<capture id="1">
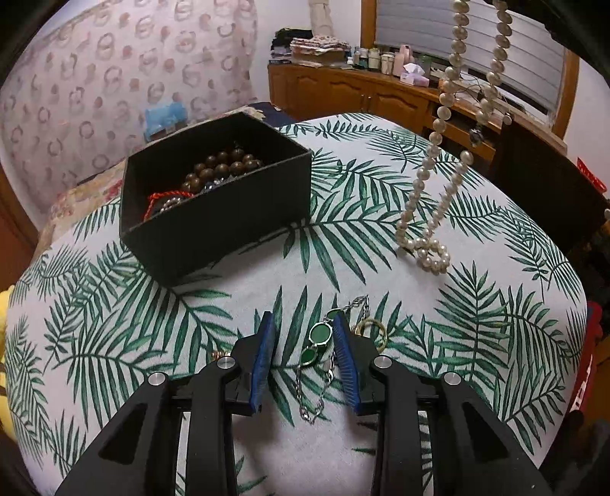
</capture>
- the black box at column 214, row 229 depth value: 0.14 metres
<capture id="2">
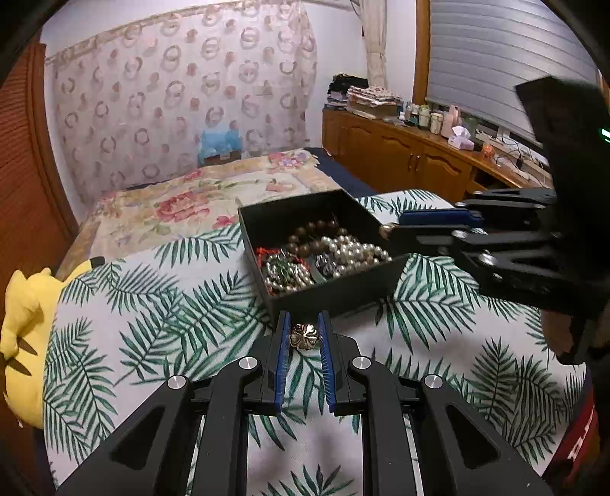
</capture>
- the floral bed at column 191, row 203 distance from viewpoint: 0.95 metres
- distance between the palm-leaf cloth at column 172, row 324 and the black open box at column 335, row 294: 0.16 metres
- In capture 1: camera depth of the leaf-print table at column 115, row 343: 0.12 metres
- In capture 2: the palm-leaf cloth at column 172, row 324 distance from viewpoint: 0.20 metres
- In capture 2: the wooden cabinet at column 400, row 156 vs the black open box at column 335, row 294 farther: the wooden cabinet
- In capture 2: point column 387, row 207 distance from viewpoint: 0.36 metres
